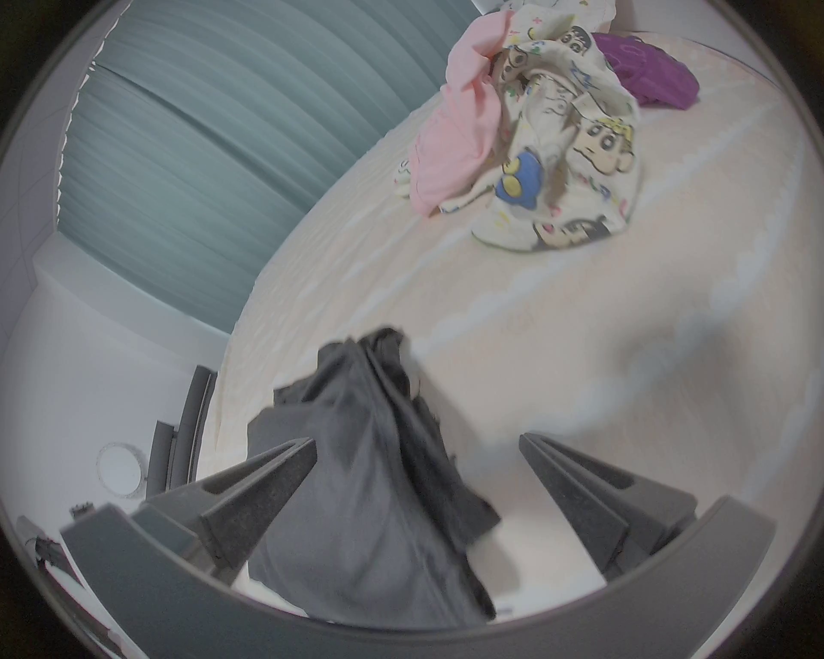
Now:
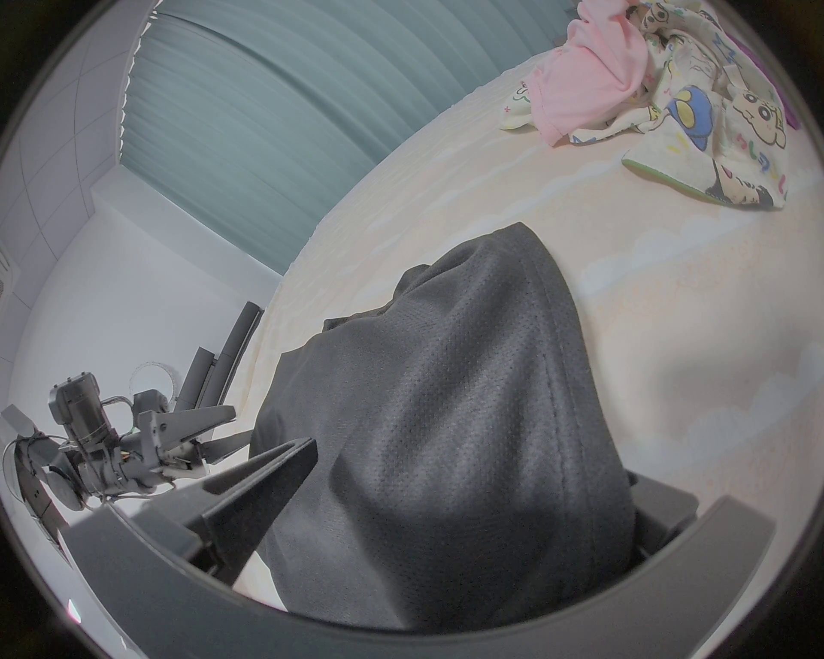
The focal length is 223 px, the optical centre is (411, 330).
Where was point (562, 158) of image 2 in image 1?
[434, 229]
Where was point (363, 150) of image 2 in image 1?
[291, 202]
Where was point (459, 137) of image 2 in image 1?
[367, 197]
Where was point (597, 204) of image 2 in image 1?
[448, 273]
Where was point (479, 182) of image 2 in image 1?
[377, 253]
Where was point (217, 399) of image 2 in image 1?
[187, 473]
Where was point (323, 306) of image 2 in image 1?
[273, 371]
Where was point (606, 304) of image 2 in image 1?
[445, 356]
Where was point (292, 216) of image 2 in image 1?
[231, 273]
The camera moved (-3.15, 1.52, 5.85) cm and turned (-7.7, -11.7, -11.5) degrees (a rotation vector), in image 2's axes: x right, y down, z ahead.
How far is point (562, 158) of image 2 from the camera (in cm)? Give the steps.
In image 1: (434, 229)
Lens distortion: too large to triangulate
Depth ≈ 12.0 cm
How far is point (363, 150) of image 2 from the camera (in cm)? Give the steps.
In image 1: (291, 202)
Lens distortion: too large to triangulate
Depth ≈ 115.8 cm
